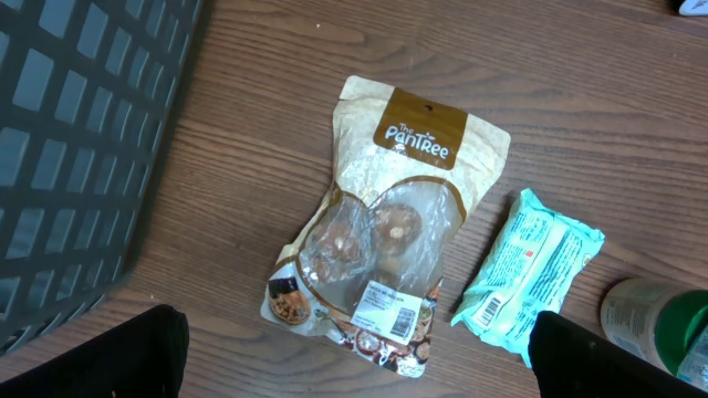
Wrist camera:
the white sticker at pixel (395, 310) width, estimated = 0.05 m
the white sticker at pixel (395, 310) camera range = 0.28 m
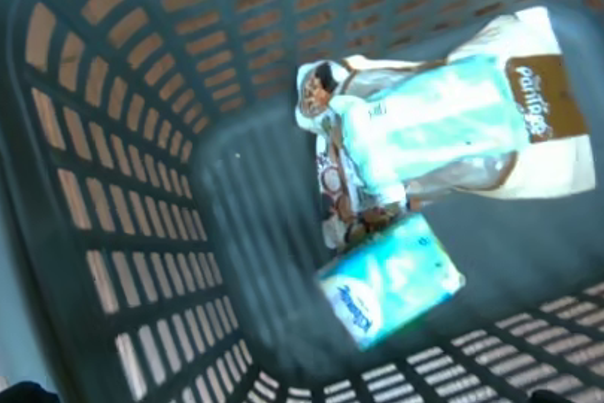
the smaller blue packet at pixel (394, 281) width, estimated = 0.05 m
the brown label at pixel (537, 105) camera range = 0.37 m
